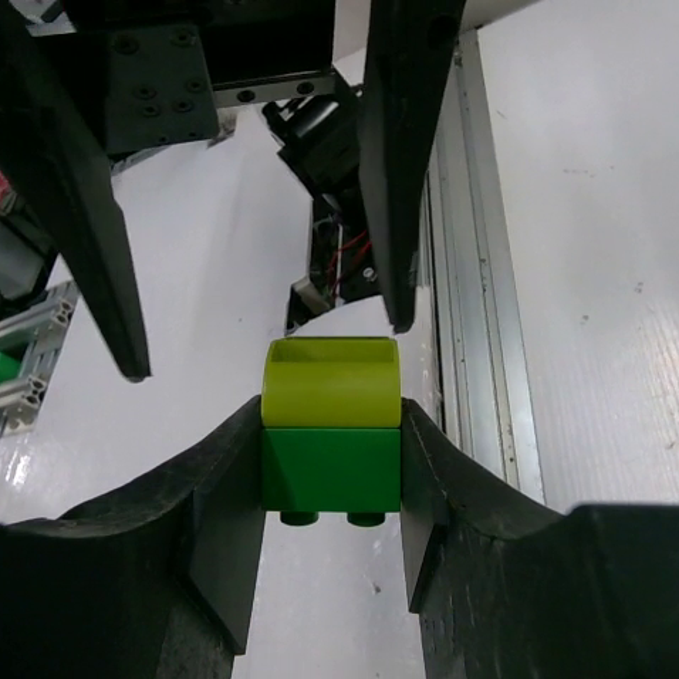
Give the depth of the green brick near (317, 469) relative to the camera. In cm, please. Return JSON.
Answer: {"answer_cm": 12.6}
How wide is the yellow-green lego near (323, 382), so I know how far to open the claw? In cm, please. Return JSON.
Answer: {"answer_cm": 3.1}
What's the z-distance of the yellow-green lego near (323, 382) from the camera? In cm, please. Return JSON.
Answer: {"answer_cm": 12.8}
